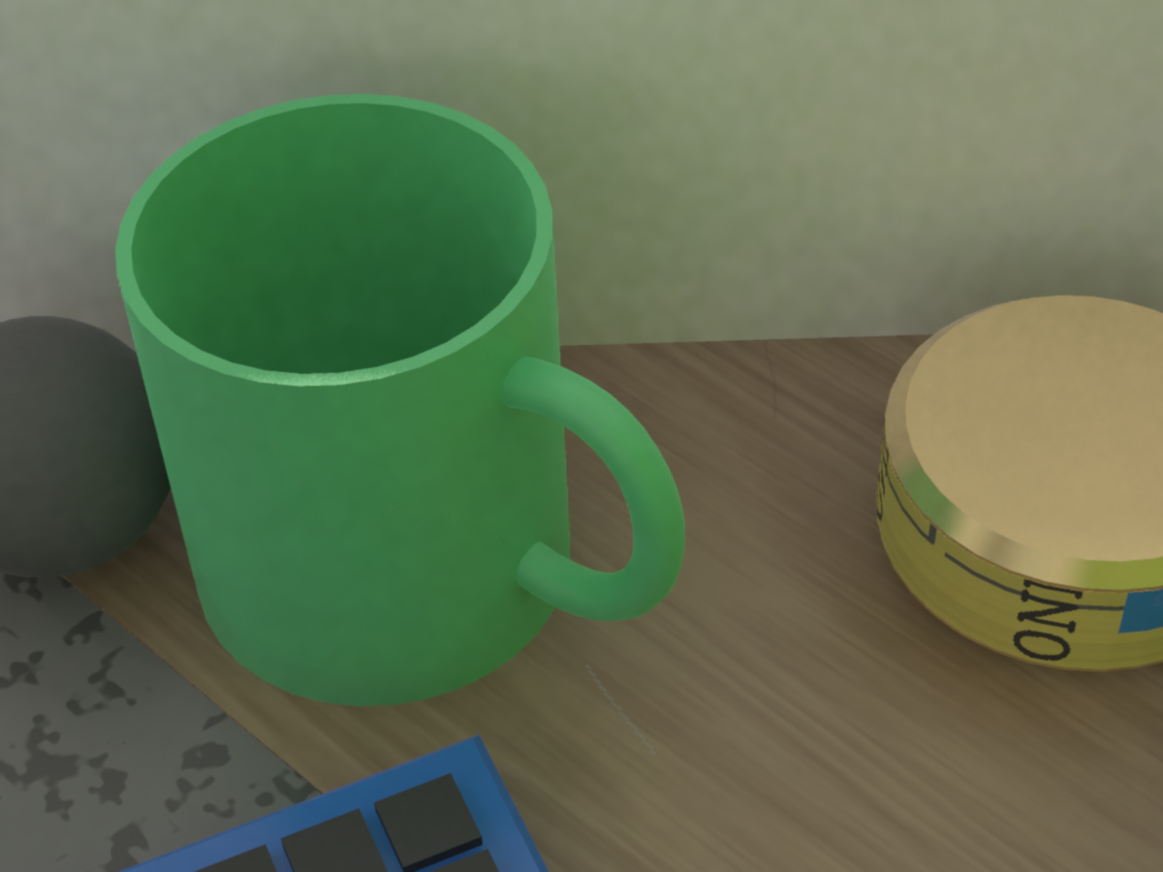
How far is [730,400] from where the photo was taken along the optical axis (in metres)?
0.51

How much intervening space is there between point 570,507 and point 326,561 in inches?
3.35

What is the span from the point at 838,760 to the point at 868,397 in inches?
4.08

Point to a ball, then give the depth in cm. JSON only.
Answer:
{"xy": [73, 448], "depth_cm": 44.6}

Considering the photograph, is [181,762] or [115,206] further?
[115,206]

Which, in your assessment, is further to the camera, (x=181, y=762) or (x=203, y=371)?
(x=181, y=762)

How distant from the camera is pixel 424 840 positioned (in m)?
0.41

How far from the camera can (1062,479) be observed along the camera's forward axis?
0.45 meters

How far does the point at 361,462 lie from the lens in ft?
1.32

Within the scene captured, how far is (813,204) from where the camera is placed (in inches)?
19.55

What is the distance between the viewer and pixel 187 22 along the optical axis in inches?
18.02

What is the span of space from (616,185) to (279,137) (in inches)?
3.33

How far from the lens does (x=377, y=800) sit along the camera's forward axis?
1.391 feet

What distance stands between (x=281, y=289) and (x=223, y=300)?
15 millimetres

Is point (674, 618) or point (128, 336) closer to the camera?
point (674, 618)

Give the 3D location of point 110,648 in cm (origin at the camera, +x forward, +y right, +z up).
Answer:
(47.0, -10.2, -4.6)

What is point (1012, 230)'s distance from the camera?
1.650 ft

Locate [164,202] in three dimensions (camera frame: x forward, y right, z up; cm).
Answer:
(43.0, -8.2, 4.6)
